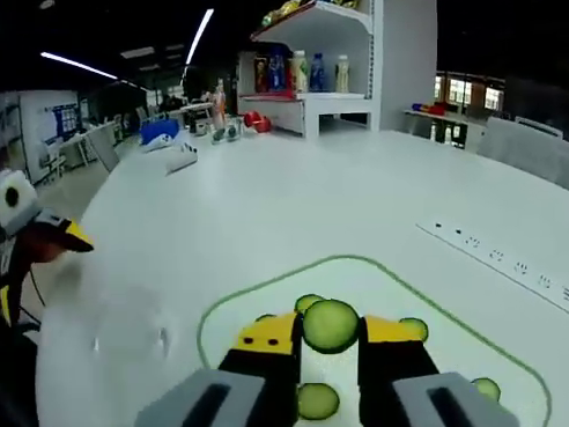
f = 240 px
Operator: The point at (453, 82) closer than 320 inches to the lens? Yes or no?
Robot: Yes
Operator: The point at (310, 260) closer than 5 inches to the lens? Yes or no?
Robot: No
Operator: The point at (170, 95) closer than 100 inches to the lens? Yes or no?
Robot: No
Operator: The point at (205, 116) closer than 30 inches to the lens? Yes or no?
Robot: No
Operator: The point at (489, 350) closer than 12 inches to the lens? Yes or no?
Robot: Yes
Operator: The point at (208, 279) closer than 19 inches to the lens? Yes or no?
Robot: Yes
